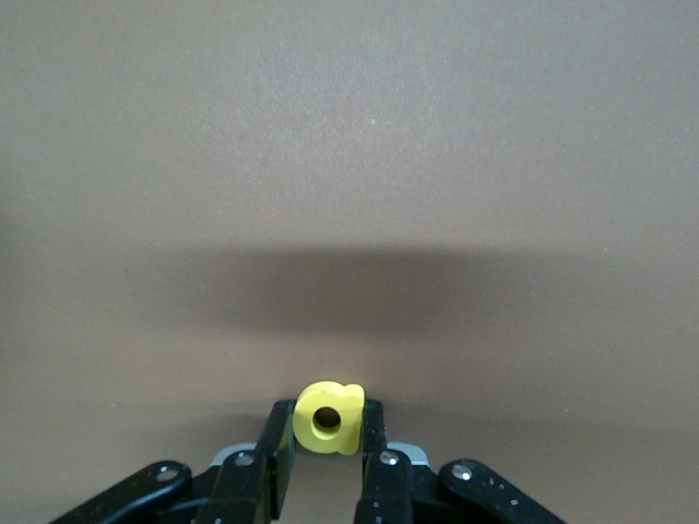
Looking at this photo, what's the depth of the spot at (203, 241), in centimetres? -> about 15 centimetres
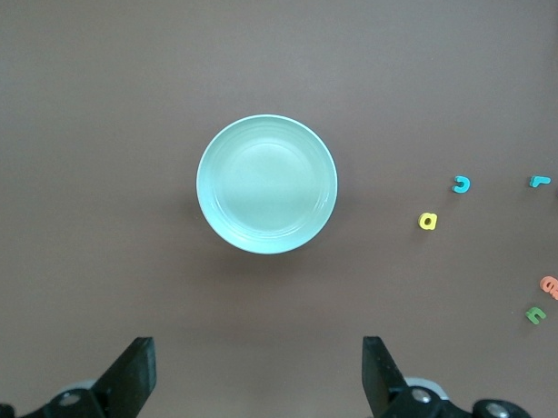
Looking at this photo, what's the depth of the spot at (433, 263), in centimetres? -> about 55 centimetres
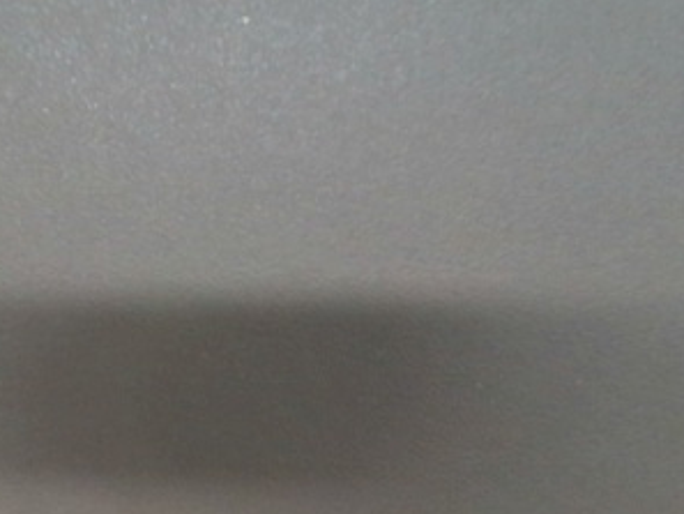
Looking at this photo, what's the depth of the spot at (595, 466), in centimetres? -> about 16 centimetres
